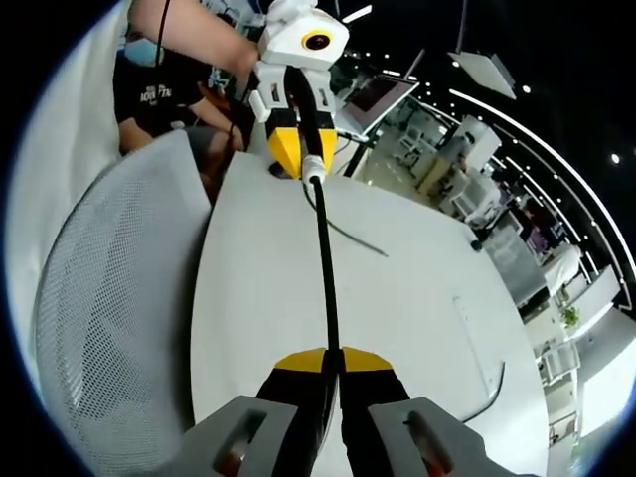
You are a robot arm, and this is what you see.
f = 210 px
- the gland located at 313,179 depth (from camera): 6 inches
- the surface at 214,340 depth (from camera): 8 inches
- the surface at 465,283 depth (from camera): 22 inches
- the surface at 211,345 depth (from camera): 8 inches
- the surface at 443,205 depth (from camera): 115 inches
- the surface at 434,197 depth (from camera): 132 inches
